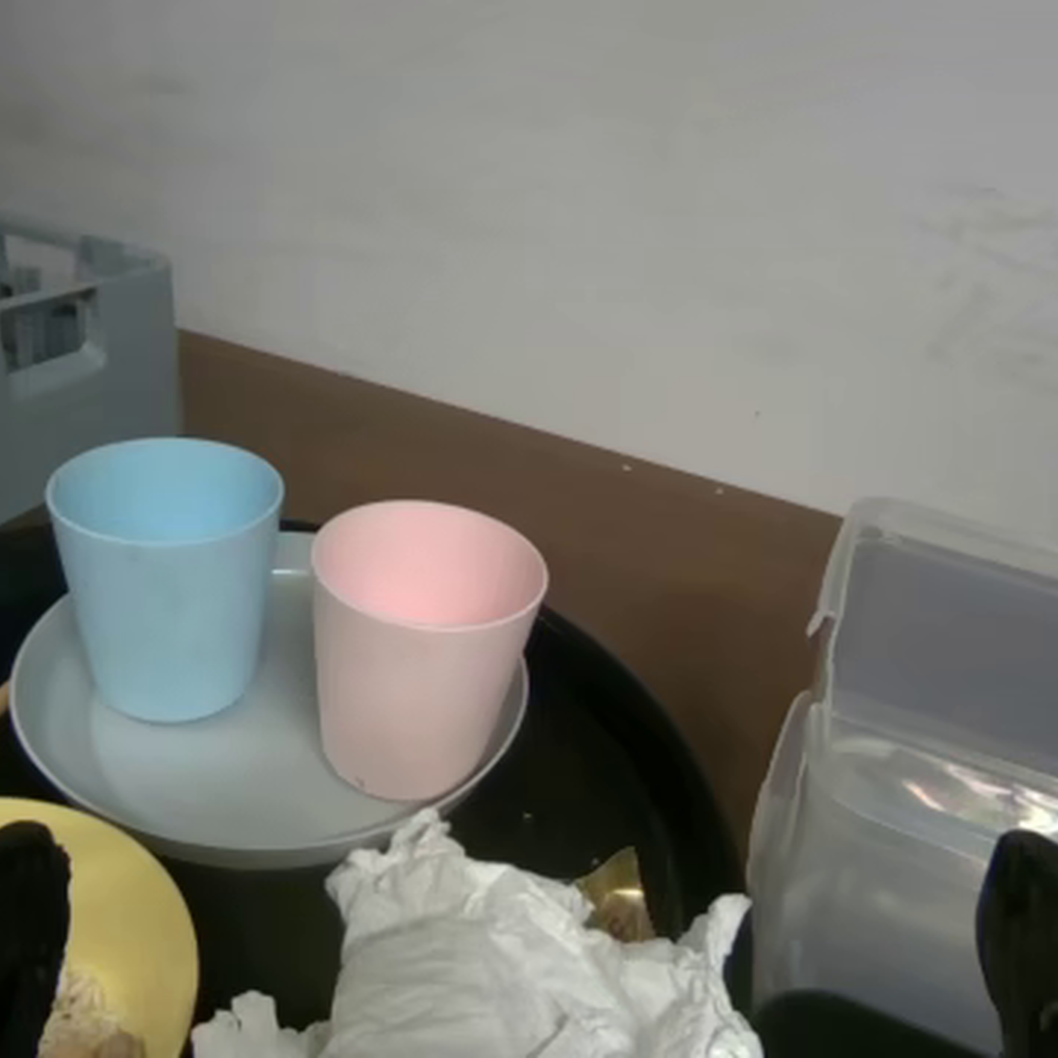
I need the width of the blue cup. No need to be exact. Around 6 cm.
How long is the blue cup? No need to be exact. Around 10 cm.
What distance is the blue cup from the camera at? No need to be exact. Around 35 cm.
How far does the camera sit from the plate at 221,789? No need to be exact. Around 33 cm.
